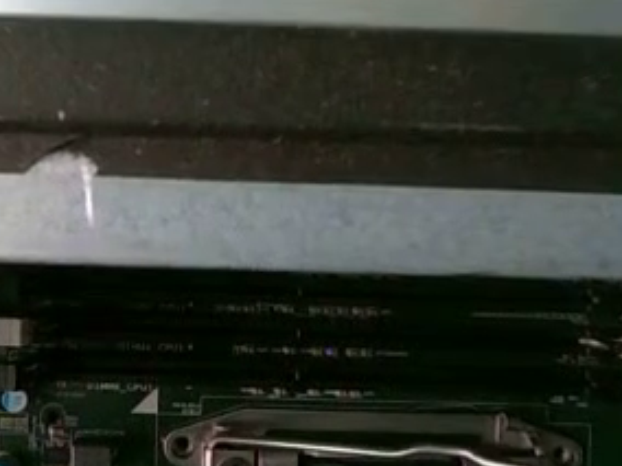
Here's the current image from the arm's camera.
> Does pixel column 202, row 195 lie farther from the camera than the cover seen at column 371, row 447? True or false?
false
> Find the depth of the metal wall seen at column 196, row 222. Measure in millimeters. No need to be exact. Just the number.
65
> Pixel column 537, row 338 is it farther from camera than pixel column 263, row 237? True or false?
true
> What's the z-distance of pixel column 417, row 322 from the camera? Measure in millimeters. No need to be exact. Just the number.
219
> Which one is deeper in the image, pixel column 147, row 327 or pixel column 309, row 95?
pixel column 147, row 327
